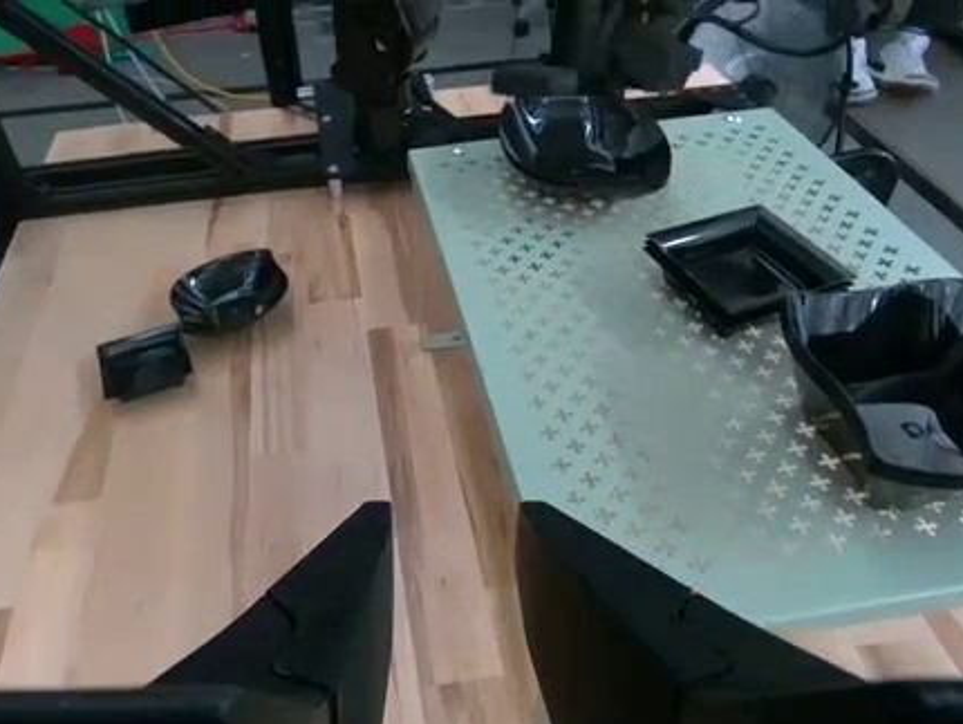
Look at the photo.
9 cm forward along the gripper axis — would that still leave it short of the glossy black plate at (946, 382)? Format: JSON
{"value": true}
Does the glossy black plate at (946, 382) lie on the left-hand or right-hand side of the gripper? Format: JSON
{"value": "right"}
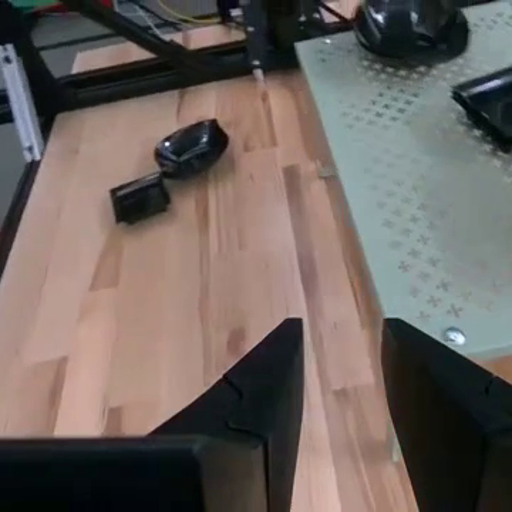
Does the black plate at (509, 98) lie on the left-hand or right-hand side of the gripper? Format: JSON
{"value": "right"}
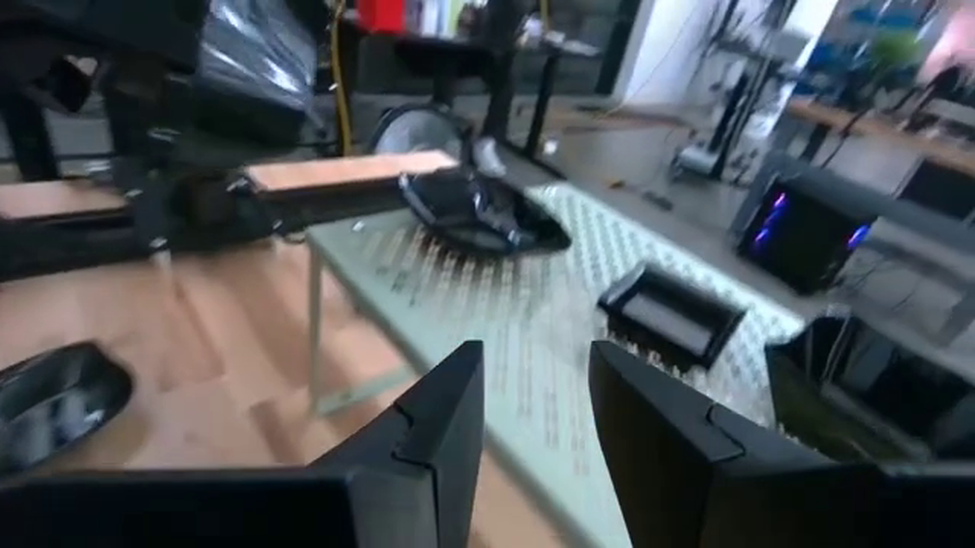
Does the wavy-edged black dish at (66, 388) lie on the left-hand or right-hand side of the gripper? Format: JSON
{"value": "left"}
